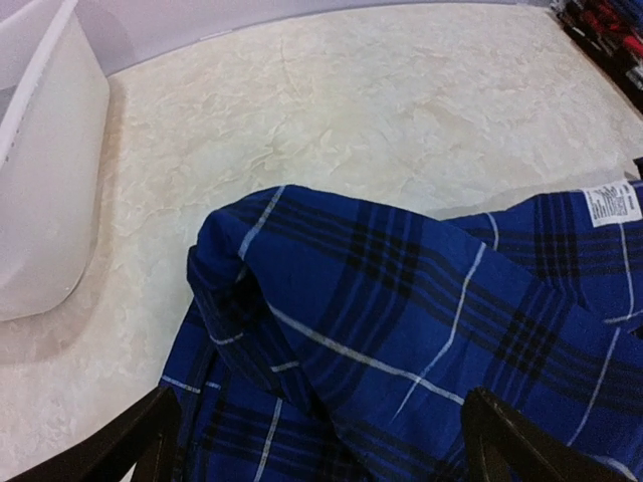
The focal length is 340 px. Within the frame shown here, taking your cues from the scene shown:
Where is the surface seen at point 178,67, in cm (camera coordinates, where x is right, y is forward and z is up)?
(-16.9, 35.3, 20.2)

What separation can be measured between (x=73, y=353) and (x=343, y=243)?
9.78 inches

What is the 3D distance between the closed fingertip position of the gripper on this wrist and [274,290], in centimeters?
8.8

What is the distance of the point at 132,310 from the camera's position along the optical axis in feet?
0.802

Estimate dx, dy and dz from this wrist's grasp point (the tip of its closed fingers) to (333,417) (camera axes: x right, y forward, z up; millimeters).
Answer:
(7, 77, -47)

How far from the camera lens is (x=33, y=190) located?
0.173 metres

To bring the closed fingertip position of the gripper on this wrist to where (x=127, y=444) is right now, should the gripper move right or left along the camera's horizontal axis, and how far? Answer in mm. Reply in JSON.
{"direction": "left", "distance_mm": 47}

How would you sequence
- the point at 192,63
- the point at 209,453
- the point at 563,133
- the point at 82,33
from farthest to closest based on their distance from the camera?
the point at 192,63 → the point at 563,133 → the point at 82,33 → the point at 209,453

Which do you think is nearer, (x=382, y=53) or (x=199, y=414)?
(x=199, y=414)

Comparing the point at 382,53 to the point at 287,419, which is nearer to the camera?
the point at 287,419

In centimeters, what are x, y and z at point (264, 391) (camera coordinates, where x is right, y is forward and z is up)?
(-3.6, 20.7, -10.2)

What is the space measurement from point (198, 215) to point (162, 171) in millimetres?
66

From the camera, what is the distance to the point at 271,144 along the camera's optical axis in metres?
0.299

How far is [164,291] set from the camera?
0.250m

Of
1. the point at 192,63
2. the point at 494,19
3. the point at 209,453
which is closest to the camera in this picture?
the point at 209,453

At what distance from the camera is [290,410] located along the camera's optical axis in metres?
0.205

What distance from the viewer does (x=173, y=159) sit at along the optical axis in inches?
11.77

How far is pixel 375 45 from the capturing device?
35.3cm

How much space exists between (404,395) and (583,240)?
0.610ft

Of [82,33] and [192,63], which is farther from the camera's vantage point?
[192,63]

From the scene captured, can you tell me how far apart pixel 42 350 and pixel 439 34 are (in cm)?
55.8

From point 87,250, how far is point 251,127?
189mm

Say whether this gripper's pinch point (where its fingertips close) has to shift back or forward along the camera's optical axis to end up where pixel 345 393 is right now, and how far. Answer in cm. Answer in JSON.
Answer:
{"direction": "forward", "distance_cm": 7.9}

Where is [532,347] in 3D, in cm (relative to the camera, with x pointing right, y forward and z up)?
(14.2, 18.9, -7.4)

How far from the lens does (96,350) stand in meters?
0.231

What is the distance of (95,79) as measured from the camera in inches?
11.24

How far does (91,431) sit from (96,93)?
1.062 ft
